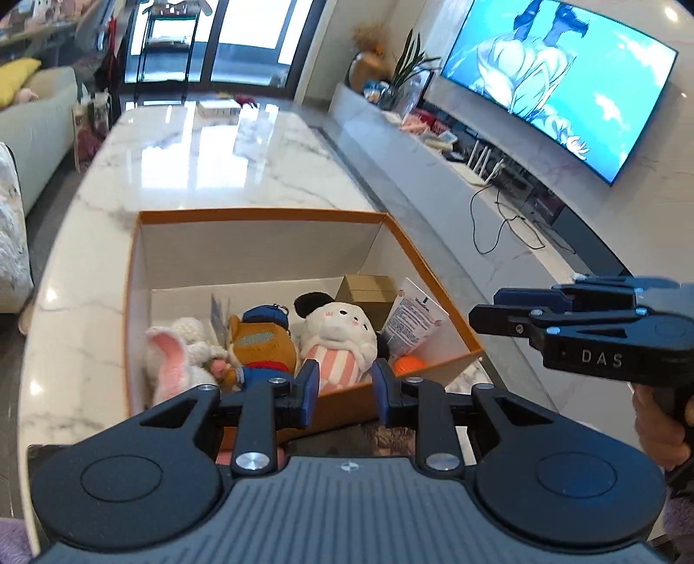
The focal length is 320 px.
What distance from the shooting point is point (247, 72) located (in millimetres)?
2285

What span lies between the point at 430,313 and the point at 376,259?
0.14 meters

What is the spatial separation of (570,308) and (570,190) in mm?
1258

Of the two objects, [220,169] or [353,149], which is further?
[353,149]

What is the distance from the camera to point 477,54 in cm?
125.2

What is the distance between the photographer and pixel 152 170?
19.89 inches

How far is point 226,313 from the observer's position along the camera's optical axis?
355 millimetres

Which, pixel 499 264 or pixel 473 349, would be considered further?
pixel 499 264

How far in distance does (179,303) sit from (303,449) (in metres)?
0.22

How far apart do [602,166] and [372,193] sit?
3.624 ft

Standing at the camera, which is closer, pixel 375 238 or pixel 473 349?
pixel 473 349

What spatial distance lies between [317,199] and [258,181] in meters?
0.12

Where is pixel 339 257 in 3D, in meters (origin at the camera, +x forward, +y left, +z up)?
(0.426, 0.014, 0.045)

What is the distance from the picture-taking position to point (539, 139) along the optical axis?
1162 millimetres

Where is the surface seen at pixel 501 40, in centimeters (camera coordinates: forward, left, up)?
(110.1, -74.2, 123.5)

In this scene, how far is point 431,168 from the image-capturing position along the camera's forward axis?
148.6cm

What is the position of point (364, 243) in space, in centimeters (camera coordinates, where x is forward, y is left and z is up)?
(42.3, -1.8, 6.2)

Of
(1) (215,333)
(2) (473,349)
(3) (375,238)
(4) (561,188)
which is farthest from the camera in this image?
(4) (561,188)

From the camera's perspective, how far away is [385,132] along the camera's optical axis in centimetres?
178.8

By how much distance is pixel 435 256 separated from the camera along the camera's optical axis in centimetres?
136.4

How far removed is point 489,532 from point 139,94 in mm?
2920

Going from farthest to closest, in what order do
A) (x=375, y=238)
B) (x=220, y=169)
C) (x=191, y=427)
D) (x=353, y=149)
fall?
(x=353, y=149) → (x=220, y=169) → (x=375, y=238) → (x=191, y=427)

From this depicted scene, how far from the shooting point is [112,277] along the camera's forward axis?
32.7 cm
